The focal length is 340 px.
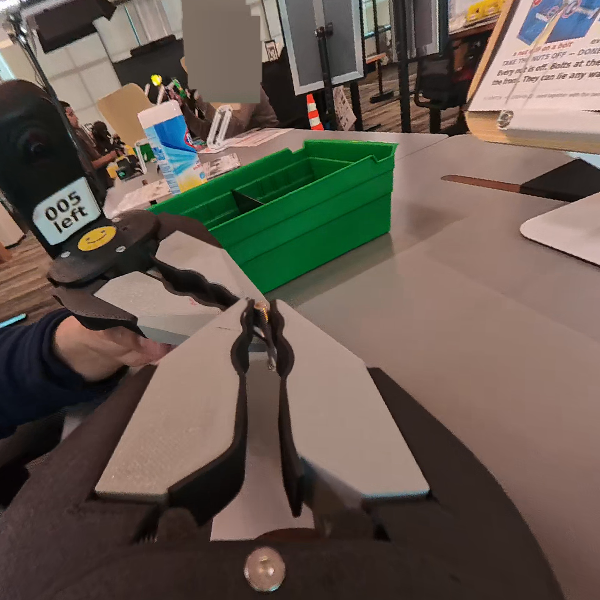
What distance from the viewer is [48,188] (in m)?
0.18

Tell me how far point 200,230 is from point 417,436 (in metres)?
0.17

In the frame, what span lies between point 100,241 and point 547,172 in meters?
0.54

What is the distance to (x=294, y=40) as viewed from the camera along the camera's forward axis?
122.6 centimetres

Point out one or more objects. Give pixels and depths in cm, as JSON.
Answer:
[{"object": "wipes canister", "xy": [171, 147], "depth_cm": 69.5}, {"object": "green divided bin", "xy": [297, 227], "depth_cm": 39.6}, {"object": "grey table", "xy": [473, 323], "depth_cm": 29.6}]

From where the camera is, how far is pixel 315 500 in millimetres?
68

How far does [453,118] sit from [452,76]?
1.33 m

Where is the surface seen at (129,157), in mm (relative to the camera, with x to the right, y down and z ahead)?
(-1089, -883, 2147)

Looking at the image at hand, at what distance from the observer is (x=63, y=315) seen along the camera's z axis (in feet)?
0.98

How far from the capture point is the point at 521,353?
260 mm

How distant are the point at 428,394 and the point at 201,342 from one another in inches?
7.69

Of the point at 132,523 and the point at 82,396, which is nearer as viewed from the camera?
the point at 132,523

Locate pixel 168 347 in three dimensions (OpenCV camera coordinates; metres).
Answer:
(-0.086, 0.031, 0.211)

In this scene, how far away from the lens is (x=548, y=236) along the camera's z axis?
36.9cm

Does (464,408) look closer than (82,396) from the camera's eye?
Yes

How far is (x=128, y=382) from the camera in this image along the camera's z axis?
0.08m

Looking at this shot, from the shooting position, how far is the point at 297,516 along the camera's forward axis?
0.620 ft

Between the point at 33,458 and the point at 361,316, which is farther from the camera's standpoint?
the point at 33,458
